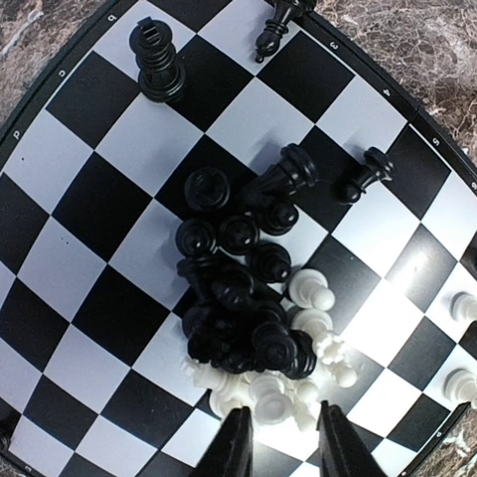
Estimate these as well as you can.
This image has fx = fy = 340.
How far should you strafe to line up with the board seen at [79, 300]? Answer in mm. Left 83 mm
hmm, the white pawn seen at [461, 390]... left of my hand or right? Right
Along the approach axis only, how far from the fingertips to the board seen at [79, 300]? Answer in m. ~0.038 m
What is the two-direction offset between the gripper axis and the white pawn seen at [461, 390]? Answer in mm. Right 95 mm, down 47 mm
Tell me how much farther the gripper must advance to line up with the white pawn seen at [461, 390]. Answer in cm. ~4.4 cm
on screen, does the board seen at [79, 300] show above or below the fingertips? Above
